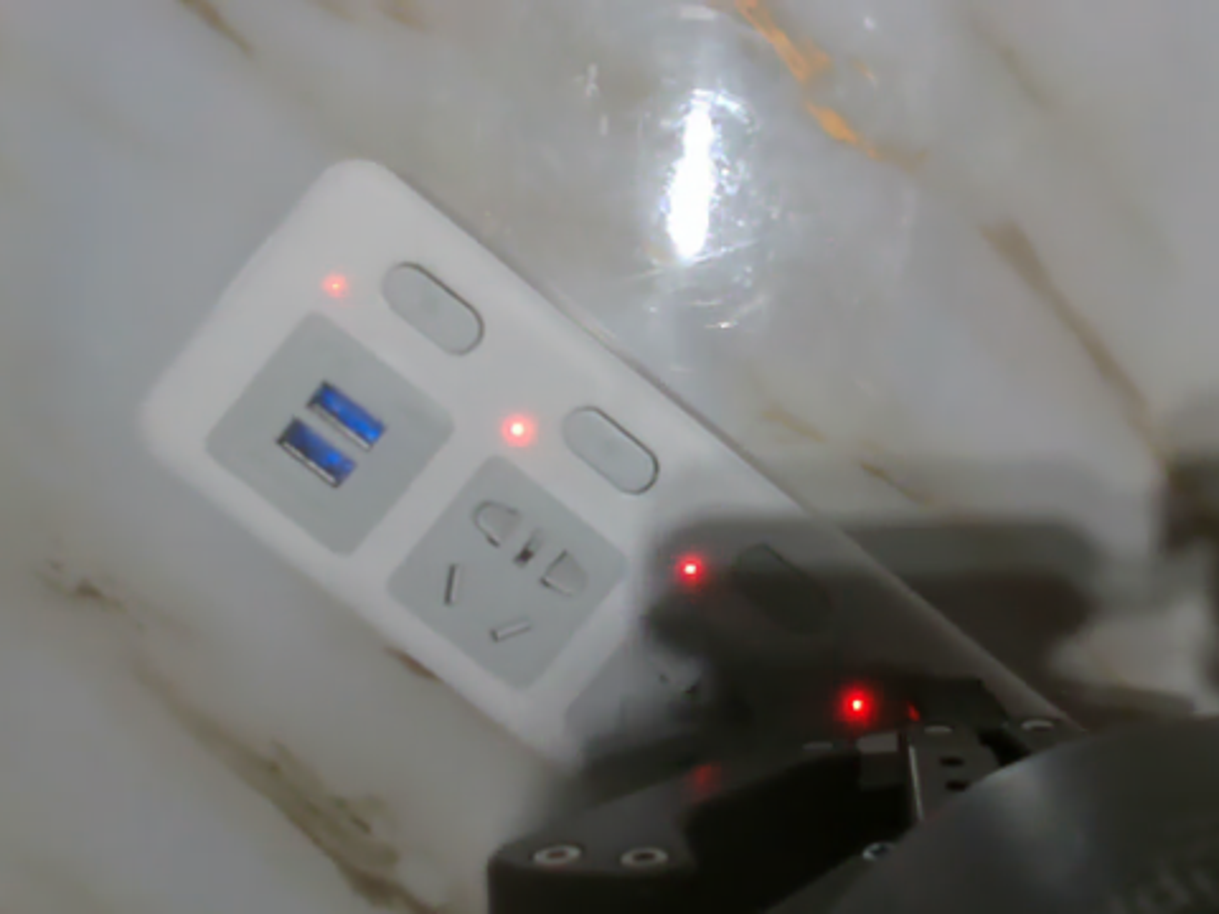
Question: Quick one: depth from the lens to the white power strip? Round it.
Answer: 22 centimeters

